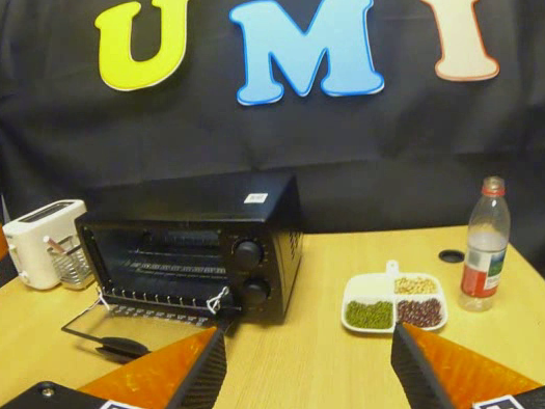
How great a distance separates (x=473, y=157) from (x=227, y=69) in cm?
62.6

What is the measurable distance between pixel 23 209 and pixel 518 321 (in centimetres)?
134.7

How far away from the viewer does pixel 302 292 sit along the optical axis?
1.778 feet

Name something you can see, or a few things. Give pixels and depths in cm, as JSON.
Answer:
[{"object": "oven", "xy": [192, 244], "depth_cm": 63.5}, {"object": "plastic bottle", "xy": [486, 244], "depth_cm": 35.7}]

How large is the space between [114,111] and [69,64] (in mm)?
265

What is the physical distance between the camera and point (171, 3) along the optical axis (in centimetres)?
70.0

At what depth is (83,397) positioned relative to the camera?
0.07 meters

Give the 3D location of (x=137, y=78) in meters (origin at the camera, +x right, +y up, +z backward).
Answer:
(-0.362, 0.368, -0.770)

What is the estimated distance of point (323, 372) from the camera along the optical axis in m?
0.35

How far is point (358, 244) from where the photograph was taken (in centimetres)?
69.1

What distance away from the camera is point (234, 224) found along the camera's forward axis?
16.35 inches

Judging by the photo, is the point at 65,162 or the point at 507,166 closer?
the point at 507,166

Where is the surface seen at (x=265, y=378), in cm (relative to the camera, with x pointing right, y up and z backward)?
(-1.4, -23.7, -35.3)

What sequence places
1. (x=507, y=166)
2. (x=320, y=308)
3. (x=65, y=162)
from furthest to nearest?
(x=65, y=162)
(x=507, y=166)
(x=320, y=308)

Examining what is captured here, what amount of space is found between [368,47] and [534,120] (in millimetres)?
454

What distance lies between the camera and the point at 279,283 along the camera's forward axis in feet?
1.46

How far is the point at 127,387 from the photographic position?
0.09m

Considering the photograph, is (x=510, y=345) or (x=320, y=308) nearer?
(x=510, y=345)
